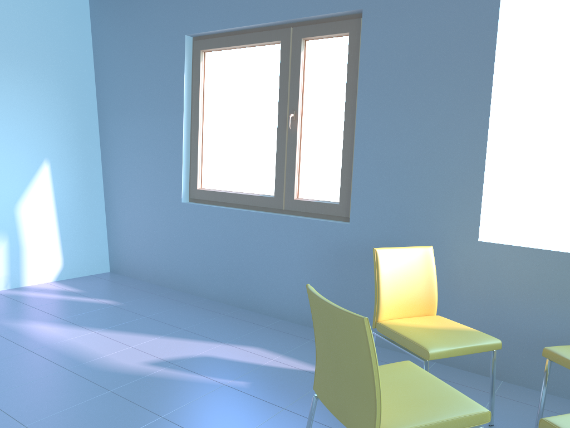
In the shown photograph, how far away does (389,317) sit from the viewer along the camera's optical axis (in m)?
2.32

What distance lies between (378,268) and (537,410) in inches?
34.2

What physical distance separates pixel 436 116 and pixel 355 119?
1.70 feet

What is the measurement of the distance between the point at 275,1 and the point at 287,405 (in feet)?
8.06

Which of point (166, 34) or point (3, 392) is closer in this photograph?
point (3, 392)

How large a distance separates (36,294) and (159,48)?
2098mm

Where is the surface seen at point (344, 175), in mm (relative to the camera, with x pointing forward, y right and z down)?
(3076, 369, -241)

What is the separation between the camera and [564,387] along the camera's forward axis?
2396 mm

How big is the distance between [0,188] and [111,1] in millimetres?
1807

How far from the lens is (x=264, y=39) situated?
132 inches

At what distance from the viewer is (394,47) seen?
2775 mm

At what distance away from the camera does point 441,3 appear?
103 inches

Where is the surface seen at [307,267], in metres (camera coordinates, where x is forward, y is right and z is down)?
(3.22, 0.15, 0.35)

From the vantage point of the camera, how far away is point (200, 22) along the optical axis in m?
3.61

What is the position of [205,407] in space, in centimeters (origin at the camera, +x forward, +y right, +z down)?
(216, -35, 85)

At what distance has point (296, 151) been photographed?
327cm

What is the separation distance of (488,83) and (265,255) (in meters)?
1.76

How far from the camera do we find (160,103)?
393cm

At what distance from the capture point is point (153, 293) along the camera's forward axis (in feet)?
12.6

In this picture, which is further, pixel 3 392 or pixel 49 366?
pixel 49 366

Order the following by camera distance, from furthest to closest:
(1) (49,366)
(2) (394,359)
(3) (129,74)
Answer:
(3) (129,74)
(2) (394,359)
(1) (49,366)

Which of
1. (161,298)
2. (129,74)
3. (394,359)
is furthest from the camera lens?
(129,74)

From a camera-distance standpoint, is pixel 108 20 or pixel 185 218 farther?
pixel 108 20
